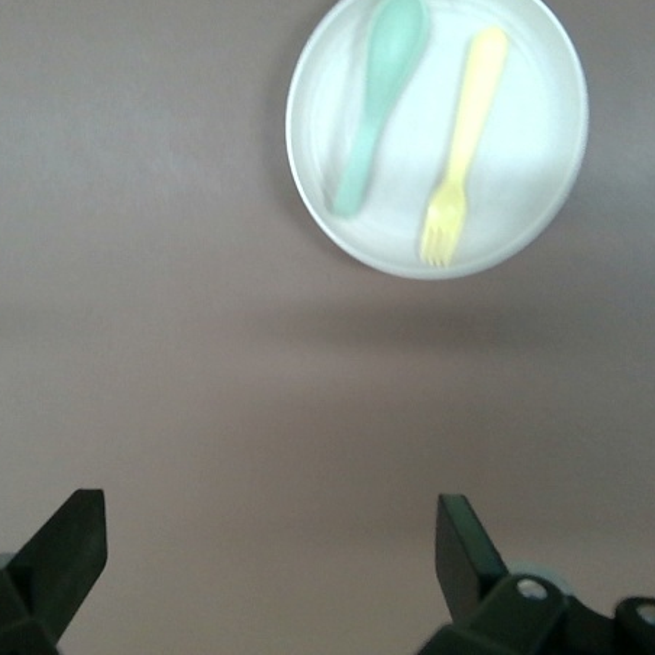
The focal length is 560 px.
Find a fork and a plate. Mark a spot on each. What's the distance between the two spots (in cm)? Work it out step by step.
Fork: at (445, 213), depth ≈ 39.9 cm
Plate: at (532, 144), depth ≈ 39.1 cm
Difference across the image ≈ 7.6 cm
Depth difference = 39.9 − 39.1 = 0.8 cm
Straight-line distance = √(difference across the image² + depth difference²) = √(7.6² + 0.8²) = 7.6 cm
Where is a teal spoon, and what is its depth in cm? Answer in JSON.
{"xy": [397, 39], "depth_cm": 36.7}
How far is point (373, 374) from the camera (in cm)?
43.6
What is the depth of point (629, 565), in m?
0.48
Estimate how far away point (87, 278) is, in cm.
41.9
